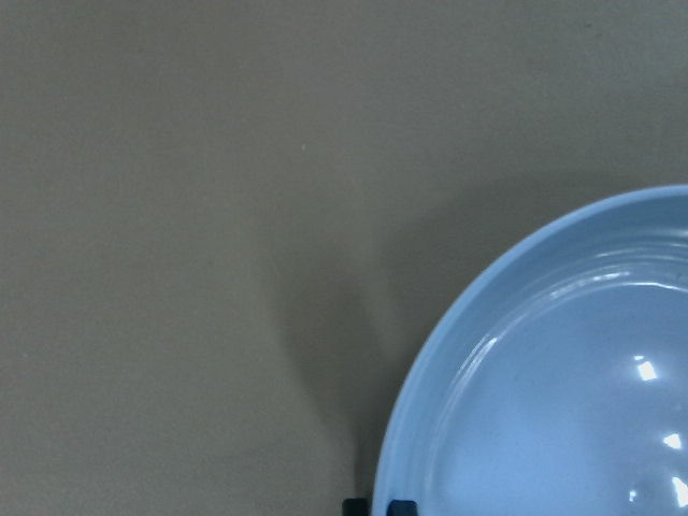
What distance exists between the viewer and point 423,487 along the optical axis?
0.156 metres

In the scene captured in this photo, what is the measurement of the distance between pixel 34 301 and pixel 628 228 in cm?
17.7

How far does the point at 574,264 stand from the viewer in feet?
0.514

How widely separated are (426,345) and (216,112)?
0.095 m

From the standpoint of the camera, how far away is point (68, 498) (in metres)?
0.147

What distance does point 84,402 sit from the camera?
0.146 m

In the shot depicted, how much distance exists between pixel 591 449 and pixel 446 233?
0.084 m

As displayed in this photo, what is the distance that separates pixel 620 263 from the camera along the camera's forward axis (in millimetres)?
158

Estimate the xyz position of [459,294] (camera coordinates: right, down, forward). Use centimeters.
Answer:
(3.7, 1.1, 16.0)

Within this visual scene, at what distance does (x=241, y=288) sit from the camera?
150mm

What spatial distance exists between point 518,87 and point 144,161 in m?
0.117

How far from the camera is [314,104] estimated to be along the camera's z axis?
150 millimetres

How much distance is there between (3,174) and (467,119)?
13.6cm

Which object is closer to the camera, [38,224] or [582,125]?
[38,224]

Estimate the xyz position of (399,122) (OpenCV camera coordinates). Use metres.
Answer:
(0.017, -0.043, 0.154)

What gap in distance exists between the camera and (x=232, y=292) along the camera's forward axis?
0.491 feet

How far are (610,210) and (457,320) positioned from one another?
0.056 m

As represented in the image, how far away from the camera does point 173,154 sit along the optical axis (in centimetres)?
14.5

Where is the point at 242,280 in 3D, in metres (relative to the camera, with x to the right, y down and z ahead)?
(-0.031, 0.006, 0.150)
